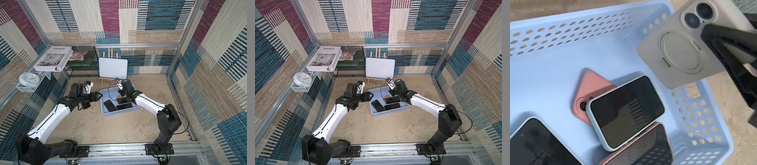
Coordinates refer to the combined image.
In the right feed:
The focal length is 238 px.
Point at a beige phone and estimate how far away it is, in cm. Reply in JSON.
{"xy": [683, 51], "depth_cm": 26.3}
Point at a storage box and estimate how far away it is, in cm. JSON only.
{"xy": [551, 28], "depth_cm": 27.8}
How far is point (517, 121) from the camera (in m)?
0.291
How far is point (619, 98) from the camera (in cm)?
35.9
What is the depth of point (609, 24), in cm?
35.4
